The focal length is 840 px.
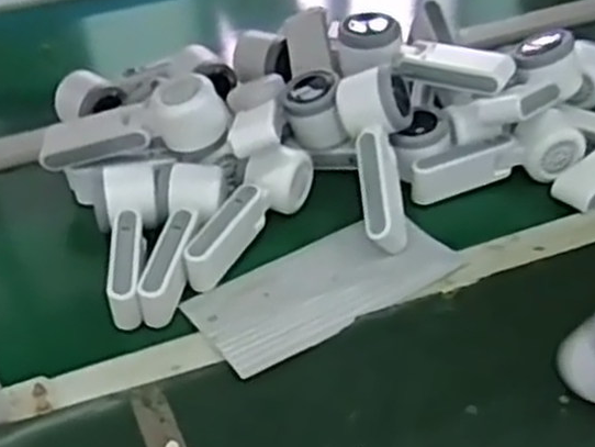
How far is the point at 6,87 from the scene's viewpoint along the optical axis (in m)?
1.266

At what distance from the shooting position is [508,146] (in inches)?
31.05

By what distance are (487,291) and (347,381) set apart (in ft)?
0.497

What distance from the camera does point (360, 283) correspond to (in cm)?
70.0

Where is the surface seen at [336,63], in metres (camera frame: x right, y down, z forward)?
(0.039, -0.153, 0.853)

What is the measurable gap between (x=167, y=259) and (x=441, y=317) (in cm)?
22.4

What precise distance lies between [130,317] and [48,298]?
58.8 cm

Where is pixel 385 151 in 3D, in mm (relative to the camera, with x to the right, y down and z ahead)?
(77, -61, 746)

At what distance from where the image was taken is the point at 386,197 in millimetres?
720

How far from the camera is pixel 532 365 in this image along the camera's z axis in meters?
0.630

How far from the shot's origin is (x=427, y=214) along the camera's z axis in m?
0.806

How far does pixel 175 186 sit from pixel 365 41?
0.227 meters

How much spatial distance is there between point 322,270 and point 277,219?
0.264ft

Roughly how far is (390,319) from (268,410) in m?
0.128

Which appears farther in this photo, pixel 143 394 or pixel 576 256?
pixel 576 256

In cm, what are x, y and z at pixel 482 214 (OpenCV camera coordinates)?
(17.3, -0.7, 79.6)

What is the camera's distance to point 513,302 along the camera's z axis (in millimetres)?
680

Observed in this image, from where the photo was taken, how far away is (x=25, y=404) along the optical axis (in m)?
0.614

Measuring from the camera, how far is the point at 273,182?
2.464 ft
